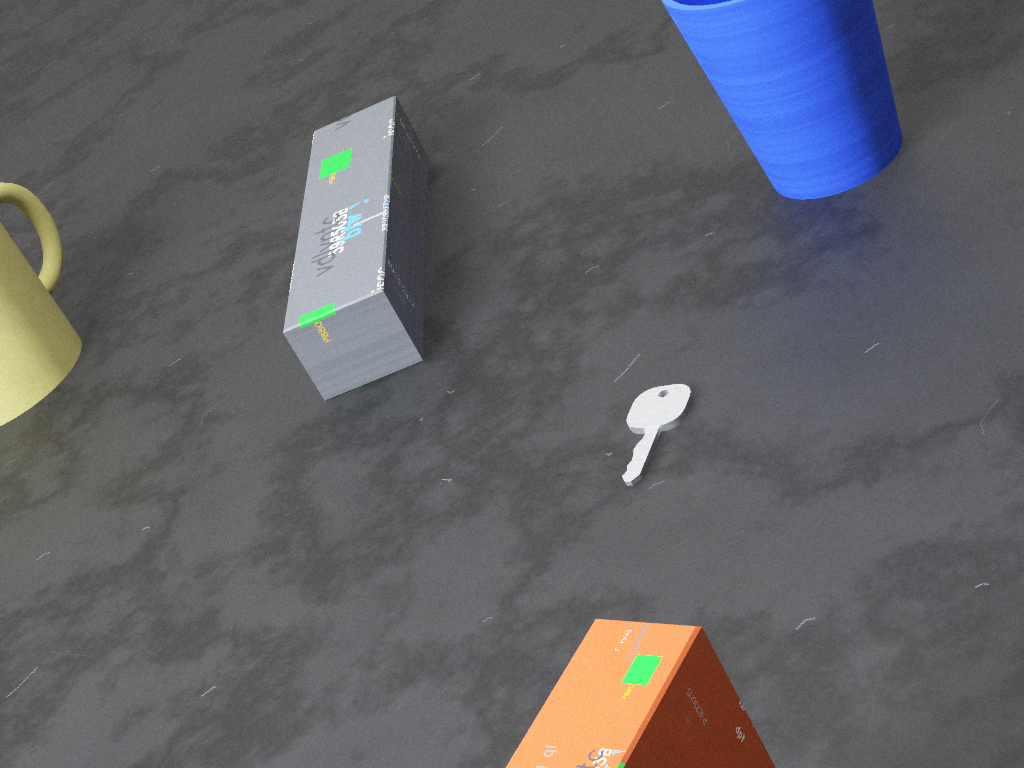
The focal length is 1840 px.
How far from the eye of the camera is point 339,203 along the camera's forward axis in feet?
2.610

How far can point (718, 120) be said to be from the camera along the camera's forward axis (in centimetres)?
78.6

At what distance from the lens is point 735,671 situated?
51.2cm

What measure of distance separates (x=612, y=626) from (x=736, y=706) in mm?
33

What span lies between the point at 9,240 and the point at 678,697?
1.818 feet

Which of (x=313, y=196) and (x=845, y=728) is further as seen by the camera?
(x=313, y=196)

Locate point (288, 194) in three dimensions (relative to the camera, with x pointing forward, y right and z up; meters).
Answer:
(0.928, -0.113, 0.096)

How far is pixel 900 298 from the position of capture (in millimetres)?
621

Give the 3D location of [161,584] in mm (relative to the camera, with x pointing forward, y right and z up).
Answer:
(682, -130, -74)

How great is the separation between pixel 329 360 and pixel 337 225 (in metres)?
0.076

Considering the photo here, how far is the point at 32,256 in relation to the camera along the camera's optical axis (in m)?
1.018

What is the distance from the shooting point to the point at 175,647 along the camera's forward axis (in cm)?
64.4

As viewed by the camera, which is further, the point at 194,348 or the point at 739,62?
the point at 194,348

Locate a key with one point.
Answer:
[653,421]

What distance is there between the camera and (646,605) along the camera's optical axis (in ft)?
1.809

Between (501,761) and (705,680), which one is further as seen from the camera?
(501,761)

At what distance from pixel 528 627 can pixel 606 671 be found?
0.167 m

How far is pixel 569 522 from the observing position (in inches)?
23.69
